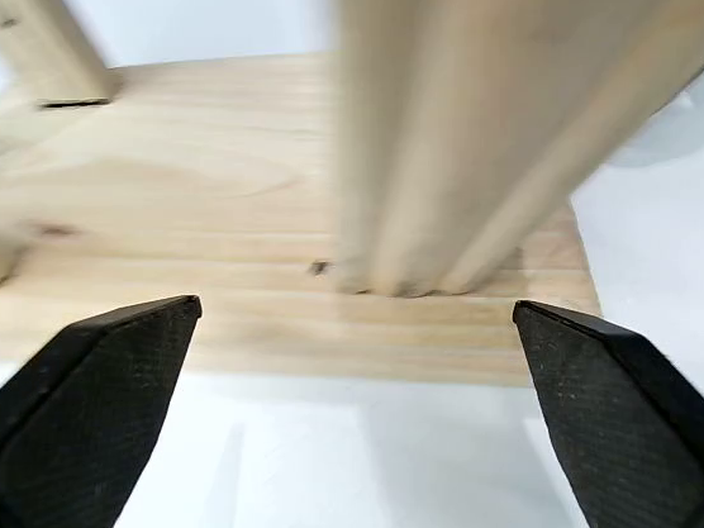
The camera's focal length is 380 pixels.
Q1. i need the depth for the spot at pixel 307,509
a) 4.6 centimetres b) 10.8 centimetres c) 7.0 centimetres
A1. b)

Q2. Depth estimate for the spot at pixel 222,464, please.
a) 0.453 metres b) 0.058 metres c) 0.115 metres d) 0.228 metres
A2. c)

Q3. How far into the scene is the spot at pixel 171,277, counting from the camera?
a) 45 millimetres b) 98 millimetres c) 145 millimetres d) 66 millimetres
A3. c)

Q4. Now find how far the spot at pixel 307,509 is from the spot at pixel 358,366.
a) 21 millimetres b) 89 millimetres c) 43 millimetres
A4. c)

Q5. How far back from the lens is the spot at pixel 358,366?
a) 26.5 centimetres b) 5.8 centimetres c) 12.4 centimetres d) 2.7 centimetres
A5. c)

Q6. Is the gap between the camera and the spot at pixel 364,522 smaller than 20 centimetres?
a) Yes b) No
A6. a)

